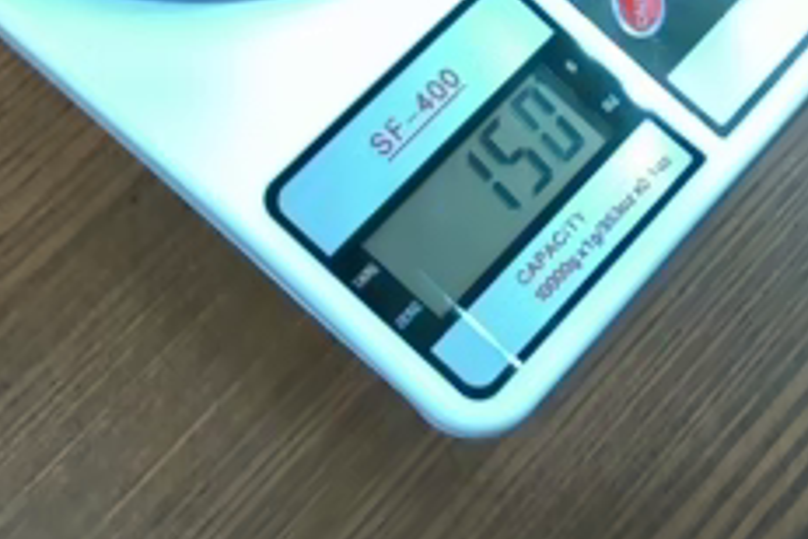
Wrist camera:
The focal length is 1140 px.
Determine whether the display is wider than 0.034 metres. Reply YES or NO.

NO

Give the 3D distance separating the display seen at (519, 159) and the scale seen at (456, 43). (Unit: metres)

0.026

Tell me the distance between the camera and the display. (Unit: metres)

0.215

